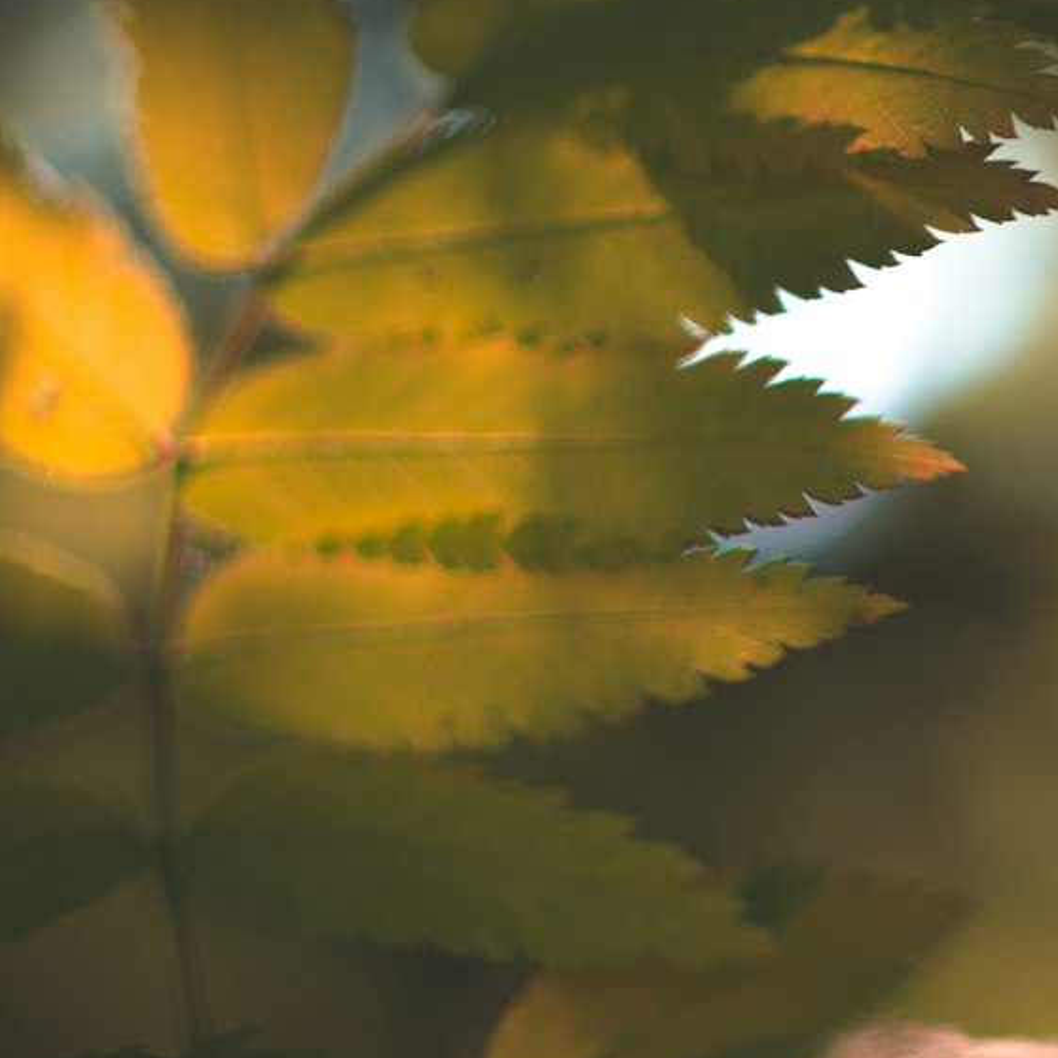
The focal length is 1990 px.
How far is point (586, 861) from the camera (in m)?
0.119
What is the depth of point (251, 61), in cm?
13.2
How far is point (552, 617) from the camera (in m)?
0.125
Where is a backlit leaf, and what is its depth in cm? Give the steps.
Position in the image: (528, 450)
Edges: (196, 450), (933, 450)
Size in the image = 933 − 196 = 737 px
Physical size ≈ 4.6 cm
Distance from the camera = focal length × physical size / size in the image = 1990 × 4.6 / 737 = 12.4 cm
